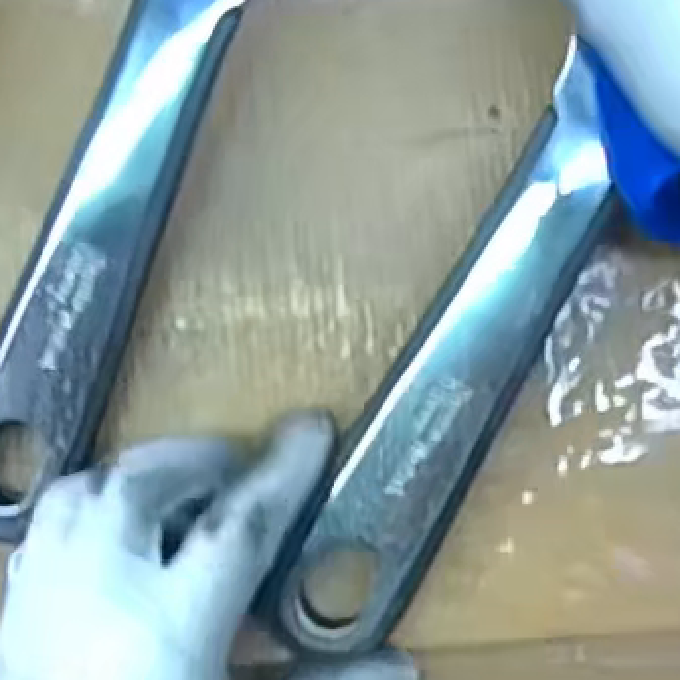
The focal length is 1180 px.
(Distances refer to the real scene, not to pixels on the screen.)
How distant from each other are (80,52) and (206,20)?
0.05 metres

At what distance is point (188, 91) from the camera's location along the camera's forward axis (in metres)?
0.30

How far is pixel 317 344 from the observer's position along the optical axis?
0.32 m

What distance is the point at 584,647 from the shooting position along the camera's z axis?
319mm

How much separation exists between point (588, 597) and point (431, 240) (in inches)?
4.07

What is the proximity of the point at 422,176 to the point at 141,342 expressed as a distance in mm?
89

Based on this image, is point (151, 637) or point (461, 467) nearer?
point (151, 637)

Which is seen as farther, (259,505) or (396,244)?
(396,244)

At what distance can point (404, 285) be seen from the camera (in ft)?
1.05

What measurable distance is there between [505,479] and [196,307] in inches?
3.75

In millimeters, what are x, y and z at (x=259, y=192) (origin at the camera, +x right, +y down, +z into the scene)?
(-22, -41, 322)

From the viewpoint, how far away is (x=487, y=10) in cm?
32.0

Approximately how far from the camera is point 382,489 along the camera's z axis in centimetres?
30.1

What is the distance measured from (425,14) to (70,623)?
0.601 feet

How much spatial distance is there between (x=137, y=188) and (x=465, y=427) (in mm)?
103

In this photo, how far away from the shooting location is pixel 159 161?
297mm

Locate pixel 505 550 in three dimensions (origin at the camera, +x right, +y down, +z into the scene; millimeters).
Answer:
(44, 56, 319)

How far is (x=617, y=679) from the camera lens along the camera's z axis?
0.32 metres

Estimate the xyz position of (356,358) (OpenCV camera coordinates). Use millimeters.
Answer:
(4, 5, 320)

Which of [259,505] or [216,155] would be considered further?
[216,155]

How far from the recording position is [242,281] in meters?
0.32
